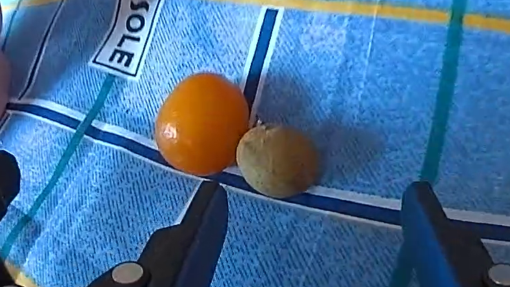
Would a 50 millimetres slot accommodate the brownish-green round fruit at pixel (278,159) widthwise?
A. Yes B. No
A.
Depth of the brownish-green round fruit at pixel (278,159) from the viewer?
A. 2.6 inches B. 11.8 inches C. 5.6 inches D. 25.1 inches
C.
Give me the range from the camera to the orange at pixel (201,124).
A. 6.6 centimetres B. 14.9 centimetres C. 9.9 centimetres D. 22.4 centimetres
B.
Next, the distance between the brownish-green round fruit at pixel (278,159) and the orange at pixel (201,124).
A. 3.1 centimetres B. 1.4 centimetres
A.
